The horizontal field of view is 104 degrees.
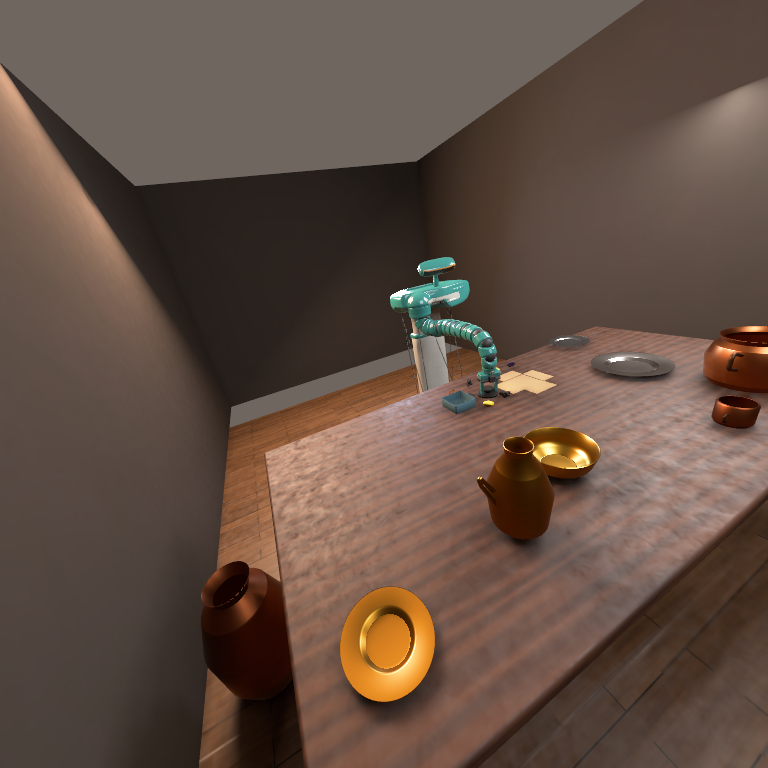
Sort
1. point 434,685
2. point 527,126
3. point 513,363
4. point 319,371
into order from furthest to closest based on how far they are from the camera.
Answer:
point 319,371 > point 527,126 > point 513,363 > point 434,685

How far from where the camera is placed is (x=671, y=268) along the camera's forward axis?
2.267 metres

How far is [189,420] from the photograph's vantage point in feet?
7.847

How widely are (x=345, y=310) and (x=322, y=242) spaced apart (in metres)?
1.020

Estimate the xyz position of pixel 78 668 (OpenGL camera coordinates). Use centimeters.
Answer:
(-83.2, -77.4, -80.6)

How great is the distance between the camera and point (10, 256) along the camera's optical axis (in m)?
1.089

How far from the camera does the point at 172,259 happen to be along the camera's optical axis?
366.2 cm

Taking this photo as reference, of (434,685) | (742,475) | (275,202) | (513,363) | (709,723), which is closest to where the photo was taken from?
(434,685)

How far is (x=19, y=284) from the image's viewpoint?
1.085 m

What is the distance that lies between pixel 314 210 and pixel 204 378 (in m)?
2.709

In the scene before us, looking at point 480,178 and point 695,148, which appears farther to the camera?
point 480,178

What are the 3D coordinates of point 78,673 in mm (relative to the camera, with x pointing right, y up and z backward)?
(-827, -783, -801)

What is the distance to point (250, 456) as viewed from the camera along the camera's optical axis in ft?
10.097

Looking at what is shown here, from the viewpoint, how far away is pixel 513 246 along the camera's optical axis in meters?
3.464

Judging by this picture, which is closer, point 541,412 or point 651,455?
point 651,455

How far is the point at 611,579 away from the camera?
71.9cm

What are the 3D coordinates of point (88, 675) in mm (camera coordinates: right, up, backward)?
(-825, -814, -827)

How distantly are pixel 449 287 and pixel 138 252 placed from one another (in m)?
2.722

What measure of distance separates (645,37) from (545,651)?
3.530m

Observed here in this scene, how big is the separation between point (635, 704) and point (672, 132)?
10.595 ft

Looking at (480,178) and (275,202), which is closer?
(480,178)

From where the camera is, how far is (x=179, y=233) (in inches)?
142.41

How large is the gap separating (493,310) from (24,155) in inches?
164.45
